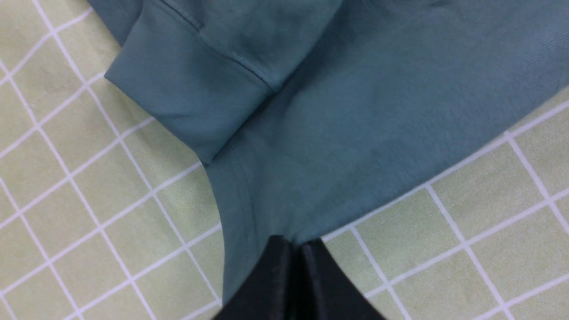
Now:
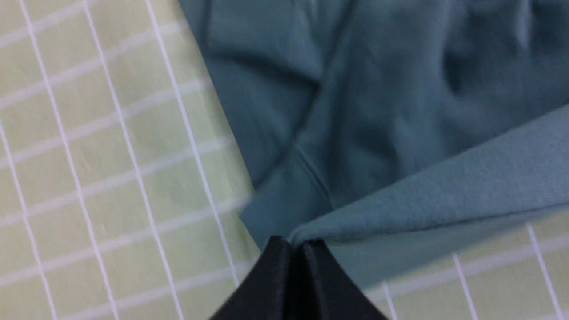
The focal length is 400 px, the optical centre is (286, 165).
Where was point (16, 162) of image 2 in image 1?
out of view
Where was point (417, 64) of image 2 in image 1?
out of view
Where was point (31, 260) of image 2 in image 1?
out of view
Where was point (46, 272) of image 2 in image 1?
out of view
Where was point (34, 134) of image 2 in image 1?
out of view
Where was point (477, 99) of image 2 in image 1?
out of view
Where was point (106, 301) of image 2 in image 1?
[29, 238]
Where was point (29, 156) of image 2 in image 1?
out of view
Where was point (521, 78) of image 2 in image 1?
out of view
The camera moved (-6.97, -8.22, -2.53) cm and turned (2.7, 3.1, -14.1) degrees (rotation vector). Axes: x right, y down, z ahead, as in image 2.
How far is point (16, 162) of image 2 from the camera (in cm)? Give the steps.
Match in image 1: out of view, so can't triangulate
Estimated depth ~ 30.1 cm
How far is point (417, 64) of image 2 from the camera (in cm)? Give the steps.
Match in image 1: out of view, so can't triangulate
Estimated depth ~ 24.3 cm
